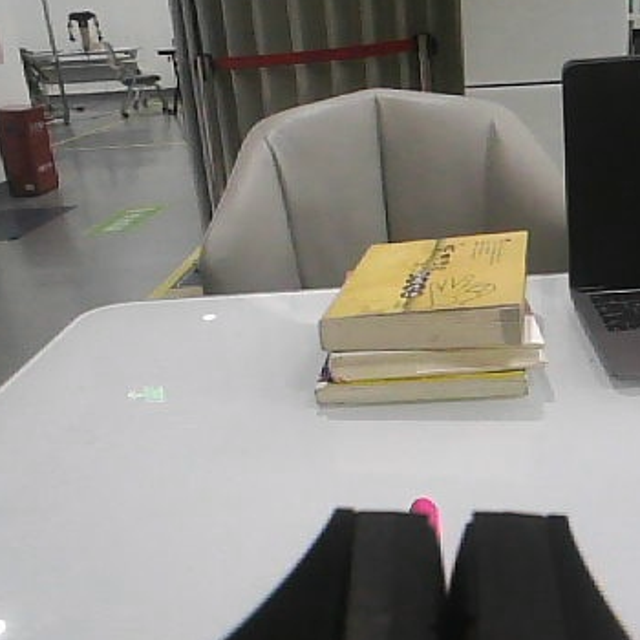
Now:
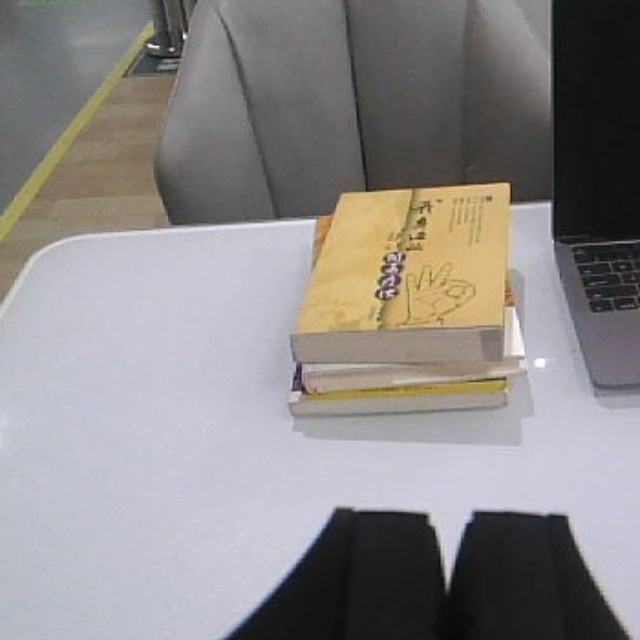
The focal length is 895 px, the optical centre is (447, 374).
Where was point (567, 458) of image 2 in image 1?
[588, 427]
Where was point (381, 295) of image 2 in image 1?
[406, 295]
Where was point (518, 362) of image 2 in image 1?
[537, 353]
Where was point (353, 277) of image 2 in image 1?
[381, 286]
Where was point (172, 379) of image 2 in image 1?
[203, 386]
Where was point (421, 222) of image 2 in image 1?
[445, 255]
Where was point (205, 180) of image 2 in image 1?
[245, 277]
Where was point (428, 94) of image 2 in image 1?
[453, 212]
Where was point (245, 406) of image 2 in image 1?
[272, 402]
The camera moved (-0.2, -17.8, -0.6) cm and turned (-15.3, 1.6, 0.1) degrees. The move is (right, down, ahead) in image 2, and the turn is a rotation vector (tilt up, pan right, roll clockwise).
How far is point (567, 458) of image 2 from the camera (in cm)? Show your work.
In image 1: (588, 427)
Lens distortion: small
Corrected for the turn = (588, 427) rotated by (15.3, -1.6, -0.1) degrees = (565, 185)
Shift in y = 185 − 458 = -273 px
Pixels from centre = 185 − 374 = -189 px
Depth = (focal length × move down − pixels from centre × move ahead) / shift = (895 × (-17.8) − (-189) × (-0.6)) / (-273) = (-15931 − 113.4) / (-273) = -16044.4 / (-273) = 58.8 cm
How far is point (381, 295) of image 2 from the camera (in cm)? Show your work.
In image 1: (406, 295)
Lens distortion: small
Corrected for the turn = (406, 295) rotated by (15.3, -1.6, -0.1) degrees = (377, 42)
Shift in y = 42 − 295 = -253 px
Pixels from centre = 42 − 374 = -332 px
Depth = (focal length × move down − pixels from centre × move ahead) / shift = (895 × (-17.8) − (-332) × (-0.6)) / (-253) = (-15931 − 199.2) / (-253) = -16130.2 / (-253) = 63.8 cm
